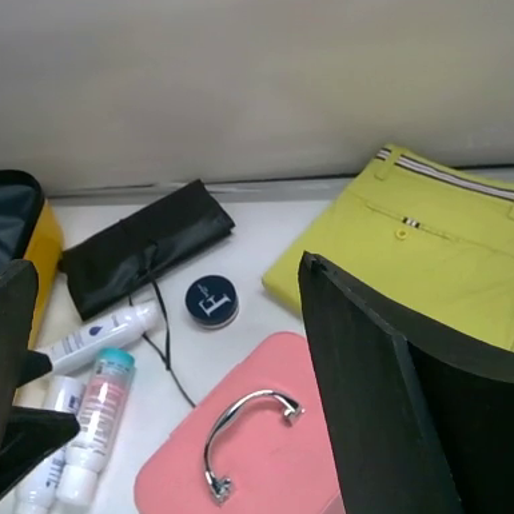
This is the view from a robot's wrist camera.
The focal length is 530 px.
[request] Suppose you trimmed away the left half of the picture. Would most of the white bottle at (x=36, y=490) remain?
[reply] no
[request] If you read the image row by row starting at the top edge, which of the black fabric pouch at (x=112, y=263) or the white bottle at (x=36, y=490) comes up first?
[reply] the black fabric pouch
